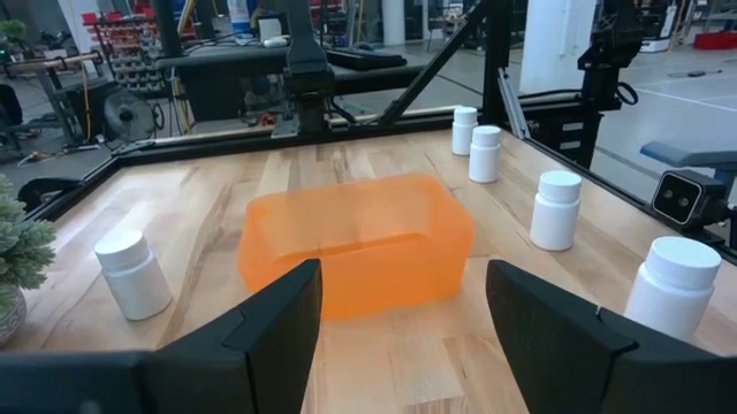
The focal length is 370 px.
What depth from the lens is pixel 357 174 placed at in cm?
59.5

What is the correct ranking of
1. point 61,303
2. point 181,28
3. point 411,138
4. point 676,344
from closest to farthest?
point 676,344, point 61,303, point 411,138, point 181,28

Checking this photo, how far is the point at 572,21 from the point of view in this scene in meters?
3.05

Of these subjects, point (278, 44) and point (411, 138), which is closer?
point (411, 138)

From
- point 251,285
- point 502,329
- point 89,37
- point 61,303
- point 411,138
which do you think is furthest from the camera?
point 89,37

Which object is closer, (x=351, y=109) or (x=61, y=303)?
(x=61, y=303)

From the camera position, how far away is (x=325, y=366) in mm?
274

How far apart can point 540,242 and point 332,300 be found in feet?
0.73

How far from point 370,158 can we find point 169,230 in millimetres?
334

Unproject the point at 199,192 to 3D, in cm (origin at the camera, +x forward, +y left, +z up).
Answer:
(57.4, 26.6, 2.9)

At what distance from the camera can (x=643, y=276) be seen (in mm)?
263

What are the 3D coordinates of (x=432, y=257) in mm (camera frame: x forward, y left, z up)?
(314, -51, -39)

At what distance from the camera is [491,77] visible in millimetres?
773

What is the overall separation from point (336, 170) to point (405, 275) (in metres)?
0.34

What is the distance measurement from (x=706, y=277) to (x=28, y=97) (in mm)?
4811

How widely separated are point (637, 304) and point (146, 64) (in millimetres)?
4103

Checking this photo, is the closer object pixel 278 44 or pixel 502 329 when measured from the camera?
pixel 502 329

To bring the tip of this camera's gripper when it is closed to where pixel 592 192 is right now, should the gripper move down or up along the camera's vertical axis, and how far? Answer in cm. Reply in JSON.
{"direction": "up", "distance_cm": 4.3}

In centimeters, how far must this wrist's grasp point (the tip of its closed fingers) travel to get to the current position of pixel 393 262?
19.8

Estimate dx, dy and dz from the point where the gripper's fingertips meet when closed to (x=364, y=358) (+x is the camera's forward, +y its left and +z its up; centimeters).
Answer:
(16.9, 1.6, -9.1)

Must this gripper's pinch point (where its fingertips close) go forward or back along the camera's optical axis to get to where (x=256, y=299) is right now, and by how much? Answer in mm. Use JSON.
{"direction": "back", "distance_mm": 31}

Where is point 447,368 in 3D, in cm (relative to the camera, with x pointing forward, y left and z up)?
(26.7, -5.4, -11.3)

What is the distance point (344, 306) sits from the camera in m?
0.31

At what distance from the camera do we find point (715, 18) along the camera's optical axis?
359.2cm

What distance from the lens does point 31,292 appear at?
377 mm

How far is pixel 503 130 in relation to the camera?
767mm

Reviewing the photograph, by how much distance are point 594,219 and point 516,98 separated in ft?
1.32
